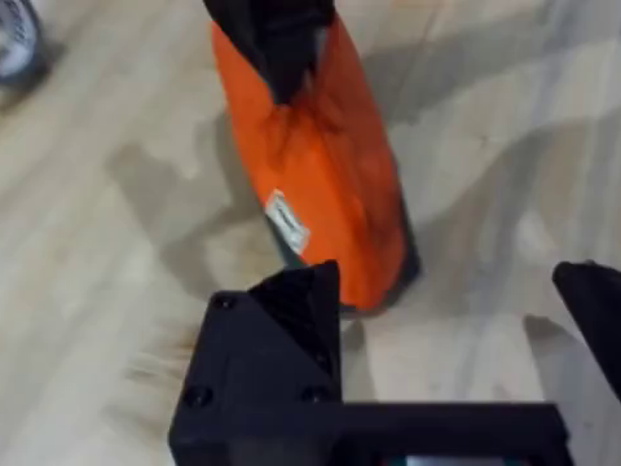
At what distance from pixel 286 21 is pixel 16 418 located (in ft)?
0.953

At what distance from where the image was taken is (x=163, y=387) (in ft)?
0.970

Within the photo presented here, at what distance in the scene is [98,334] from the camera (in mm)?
324

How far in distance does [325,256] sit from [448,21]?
0.269 m

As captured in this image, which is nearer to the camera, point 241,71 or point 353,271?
point 353,271

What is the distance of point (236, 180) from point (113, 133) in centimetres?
13.0

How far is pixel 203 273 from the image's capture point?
329mm

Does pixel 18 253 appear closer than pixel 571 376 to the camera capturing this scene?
No

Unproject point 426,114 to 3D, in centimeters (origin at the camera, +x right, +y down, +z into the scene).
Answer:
(9.0, -9.1, 36.0)

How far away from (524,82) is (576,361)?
21.7 cm

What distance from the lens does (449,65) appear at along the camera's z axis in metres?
0.380

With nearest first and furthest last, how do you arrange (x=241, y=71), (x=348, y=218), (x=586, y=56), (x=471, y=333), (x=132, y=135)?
1. (x=348, y=218)
2. (x=471, y=333)
3. (x=241, y=71)
4. (x=586, y=56)
5. (x=132, y=135)

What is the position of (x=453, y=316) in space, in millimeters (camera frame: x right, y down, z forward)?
(86, 50, 279)

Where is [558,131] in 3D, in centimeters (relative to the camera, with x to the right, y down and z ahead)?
(17.8, -7.3, 32.9)

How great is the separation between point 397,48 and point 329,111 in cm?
17.6

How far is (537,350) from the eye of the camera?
0.849 feet

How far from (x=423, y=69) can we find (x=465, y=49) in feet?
0.130

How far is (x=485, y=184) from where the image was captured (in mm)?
319

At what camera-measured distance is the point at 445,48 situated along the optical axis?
15.37 inches

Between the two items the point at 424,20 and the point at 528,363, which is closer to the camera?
the point at 528,363

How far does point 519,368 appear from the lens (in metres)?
0.256

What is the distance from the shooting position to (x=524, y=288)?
0.278 metres

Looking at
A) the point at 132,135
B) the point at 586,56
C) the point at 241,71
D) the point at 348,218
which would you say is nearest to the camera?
the point at 348,218
